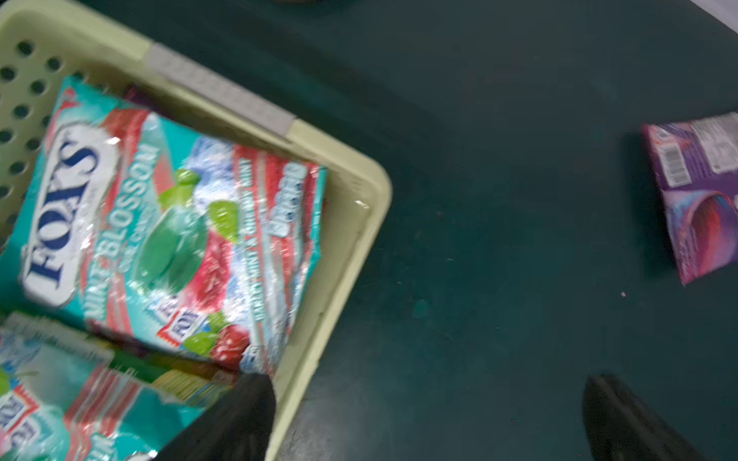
Which is further off, the point at <94, 197> or the point at <464, 44>?
A: the point at <464, 44>
B: the point at <94, 197>

A: the point at <464, 44>

Give me the depth of the point at <269, 183>.
A: 16.5 in
B: 8.5 in

B: 8.5 in

For this image, is the camera closer to the point at <385, 375> or not, when compared with the point at <46, 319>?
A: No
B: Yes

A: No

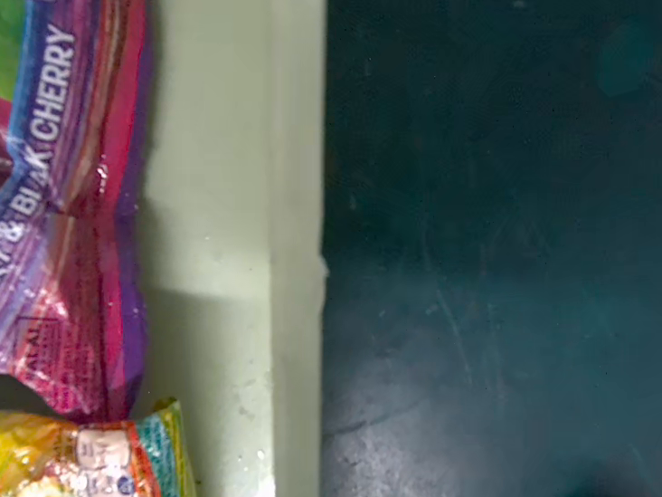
Which is further off, the point at <512, 399> or the point at <138, 491>?
A: the point at <512, 399>
B: the point at <138, 491>

A: the point at <512, 399>

Give me the depth of the point at <372, 45>.
A: 5.8 in
B: 3.9 in

A: 5.8 in

